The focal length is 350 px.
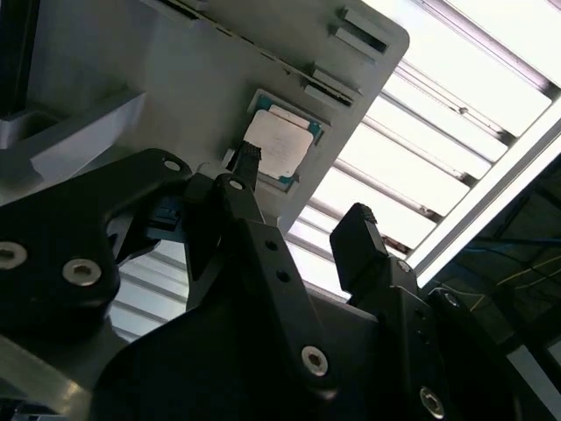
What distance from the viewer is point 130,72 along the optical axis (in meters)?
0.233

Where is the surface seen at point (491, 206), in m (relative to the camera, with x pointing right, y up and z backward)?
(0.175, 0.001, -0.284)

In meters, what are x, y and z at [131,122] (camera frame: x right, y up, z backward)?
(-0.104, 0.060, -0.243)

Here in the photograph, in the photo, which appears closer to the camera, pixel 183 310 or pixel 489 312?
pixel 183 310

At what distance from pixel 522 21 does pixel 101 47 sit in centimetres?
27.3

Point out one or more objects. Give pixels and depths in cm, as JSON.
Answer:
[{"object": "cpu", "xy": [279, 145], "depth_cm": 24.0}]

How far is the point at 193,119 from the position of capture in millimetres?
248

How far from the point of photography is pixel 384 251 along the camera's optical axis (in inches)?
5.13

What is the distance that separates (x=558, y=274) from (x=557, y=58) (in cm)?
142.6

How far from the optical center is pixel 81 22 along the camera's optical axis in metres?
0.218

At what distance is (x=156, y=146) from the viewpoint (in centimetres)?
25.9

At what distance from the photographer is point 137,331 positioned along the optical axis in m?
0.371

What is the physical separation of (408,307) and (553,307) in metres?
1.686

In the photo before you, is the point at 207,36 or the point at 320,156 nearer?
the point at 207,36

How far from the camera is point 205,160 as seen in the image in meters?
0.264

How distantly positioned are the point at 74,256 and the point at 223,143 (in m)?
0.199

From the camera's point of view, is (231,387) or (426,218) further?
(426,218)

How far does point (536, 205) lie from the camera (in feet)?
3.804
